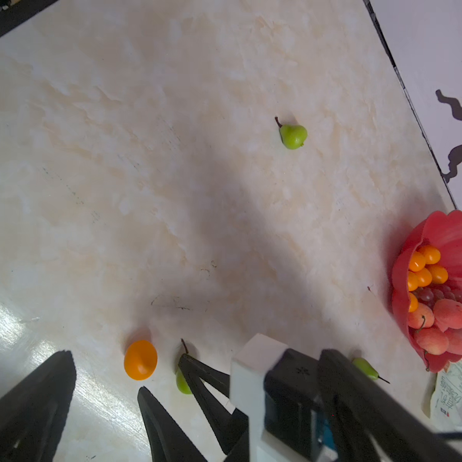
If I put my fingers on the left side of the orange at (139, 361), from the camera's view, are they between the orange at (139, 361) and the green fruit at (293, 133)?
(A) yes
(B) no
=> B
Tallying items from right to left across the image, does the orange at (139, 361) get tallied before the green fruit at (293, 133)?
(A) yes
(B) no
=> B
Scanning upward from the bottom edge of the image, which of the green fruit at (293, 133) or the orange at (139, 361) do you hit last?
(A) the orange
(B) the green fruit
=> B
